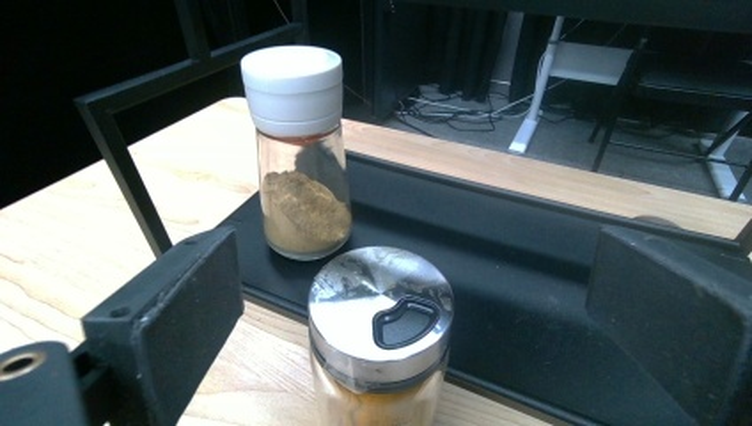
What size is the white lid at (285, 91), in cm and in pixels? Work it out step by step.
True size ~ 5.1 cm
Edges: (245, 91), (341, 91)
Apparent size = 341 - 245 = 96 px
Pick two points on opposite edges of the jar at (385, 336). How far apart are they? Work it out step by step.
True size ~ 4.5 cm
Edges: (311, 336), (447, 336)
Apparent size = 447 - 311 = 136 px
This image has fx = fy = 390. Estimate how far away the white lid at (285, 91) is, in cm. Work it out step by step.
Distance from the camera = focal length * true size / apparent size = 390 * 5.1 / 96 = 20.7 cm
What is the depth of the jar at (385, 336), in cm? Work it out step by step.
Distance from the camera = focal length * true size / apparent size = 390 * 4.5 / 136 = 12.9 cm
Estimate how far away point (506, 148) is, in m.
1.775
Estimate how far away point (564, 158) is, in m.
1.685
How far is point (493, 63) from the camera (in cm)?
209.3
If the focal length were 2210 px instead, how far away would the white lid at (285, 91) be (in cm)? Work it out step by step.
Distance from the camera = focal length * true size / apparent size = 2210 * 5.1 / 96 = 117.4 cm
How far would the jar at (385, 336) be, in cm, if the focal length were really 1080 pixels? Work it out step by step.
Distance from the camera = focal length * true size / apparent size = 1080 * 4.5 / 136 = 35.7 cm
